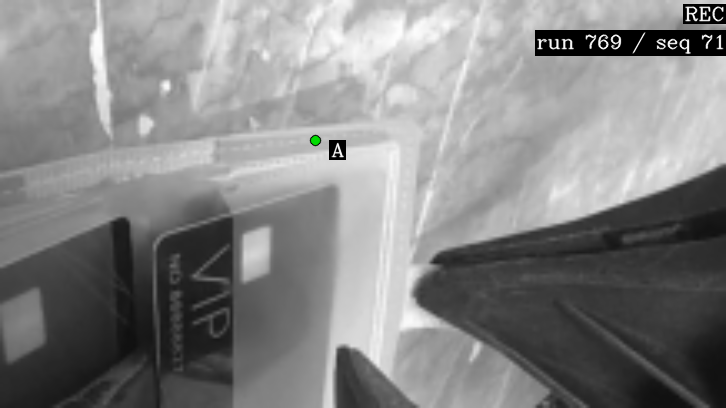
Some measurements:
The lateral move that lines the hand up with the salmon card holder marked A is 0.7 cm right.
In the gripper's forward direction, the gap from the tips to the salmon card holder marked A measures 5.3 cm.
